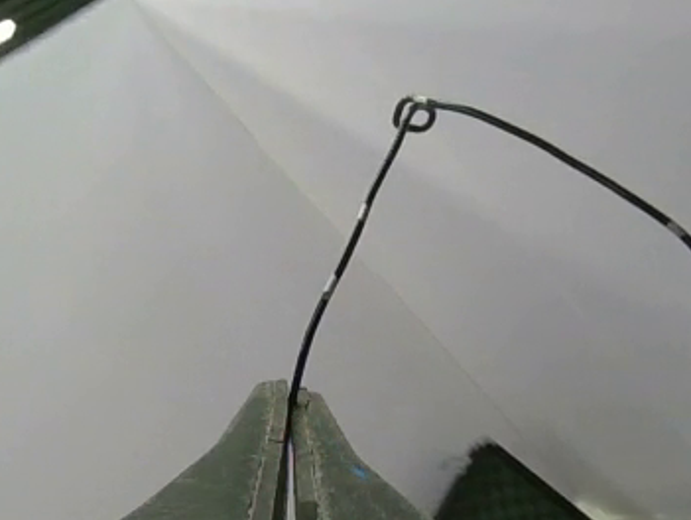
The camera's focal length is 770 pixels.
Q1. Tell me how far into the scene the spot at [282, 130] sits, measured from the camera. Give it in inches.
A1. 39.3 in from the camera.

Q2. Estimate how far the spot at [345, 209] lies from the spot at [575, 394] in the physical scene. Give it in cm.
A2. 39.0 cm

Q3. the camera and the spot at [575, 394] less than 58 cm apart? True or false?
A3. False

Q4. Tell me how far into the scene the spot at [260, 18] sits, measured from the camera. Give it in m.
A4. 0.899 m.

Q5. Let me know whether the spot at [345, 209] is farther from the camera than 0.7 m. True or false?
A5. True

